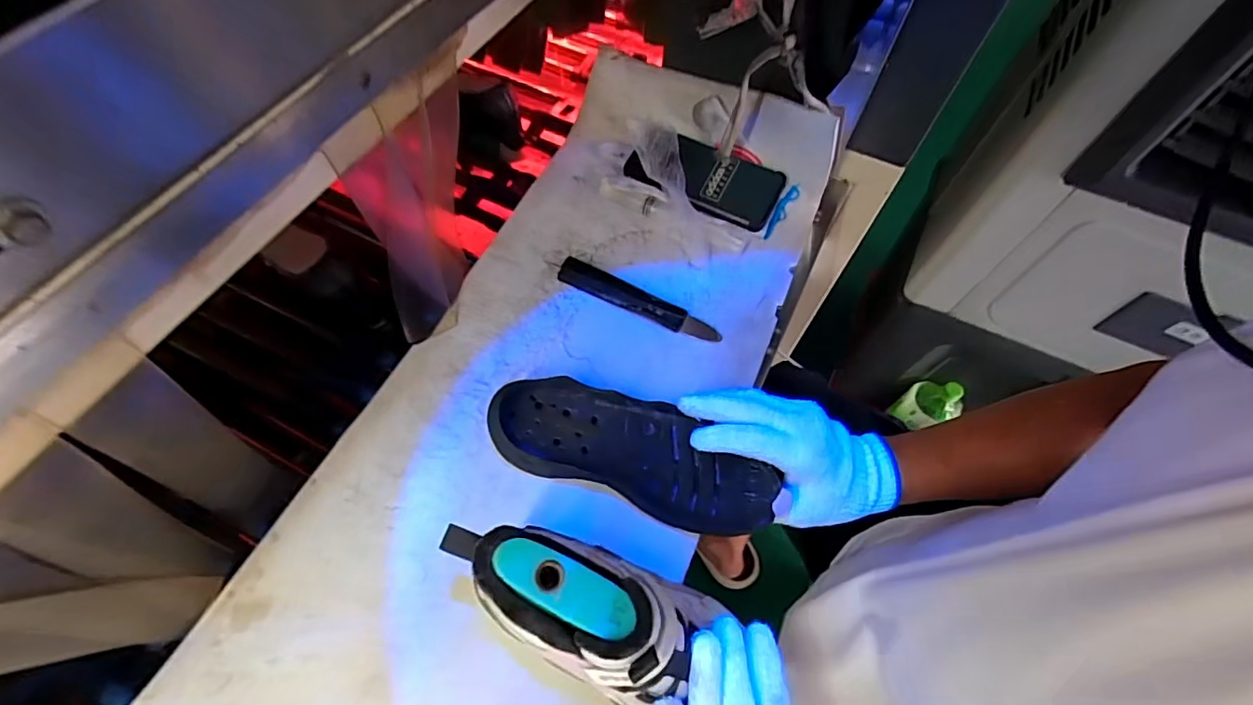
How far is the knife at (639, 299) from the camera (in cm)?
53.7
